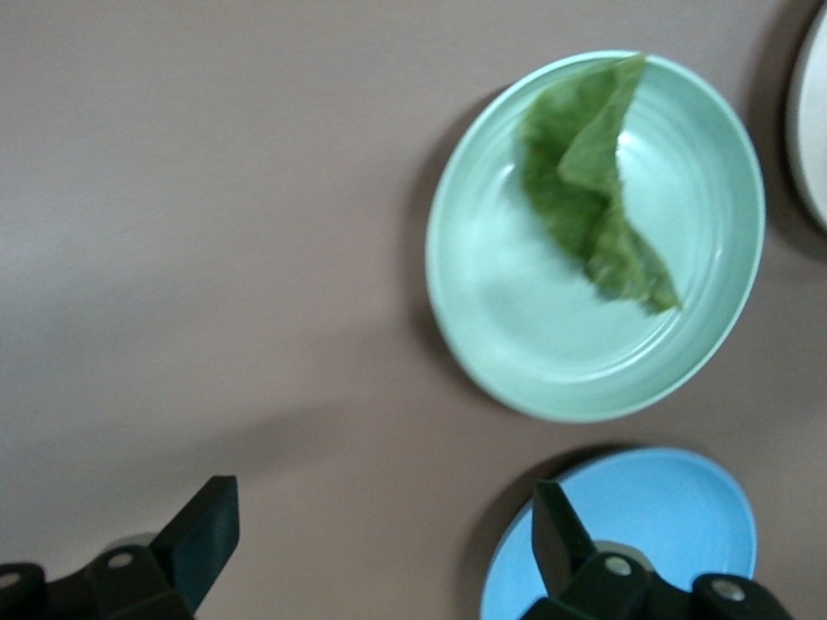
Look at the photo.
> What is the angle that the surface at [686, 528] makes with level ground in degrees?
5 degrees
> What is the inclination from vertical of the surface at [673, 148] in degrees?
71 degrees
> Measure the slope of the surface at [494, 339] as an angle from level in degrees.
25 degrees
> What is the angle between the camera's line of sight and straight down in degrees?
16 degrees
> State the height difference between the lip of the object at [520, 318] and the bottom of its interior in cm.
2cm
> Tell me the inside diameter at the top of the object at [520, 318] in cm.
19cm
